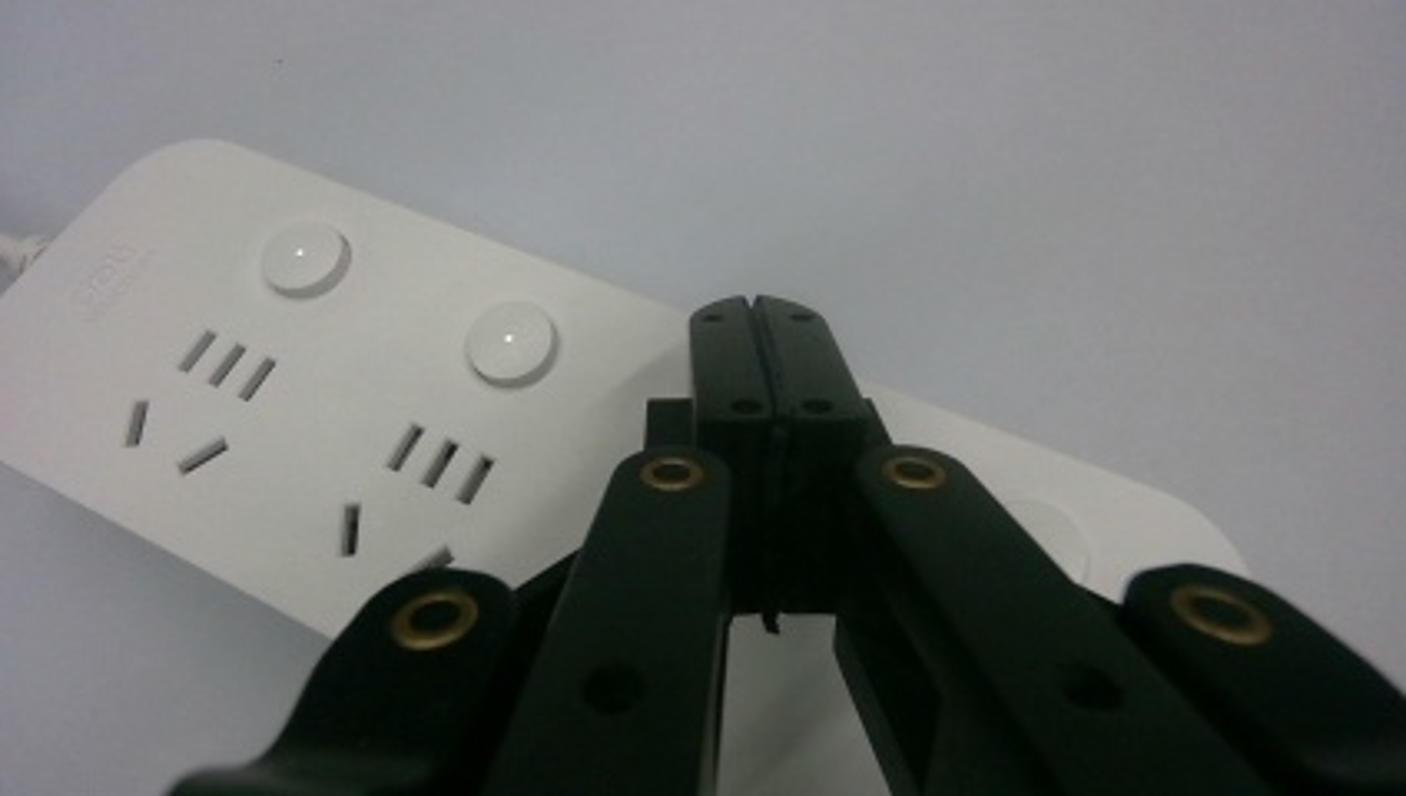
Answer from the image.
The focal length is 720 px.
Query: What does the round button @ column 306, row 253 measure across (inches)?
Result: roughly 0.6 in
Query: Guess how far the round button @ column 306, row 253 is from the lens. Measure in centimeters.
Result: roughly 12.3 cm
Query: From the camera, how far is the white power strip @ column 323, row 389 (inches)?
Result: roughly 4.5 in
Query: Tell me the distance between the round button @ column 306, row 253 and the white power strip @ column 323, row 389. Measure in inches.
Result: roughly 1.0 in
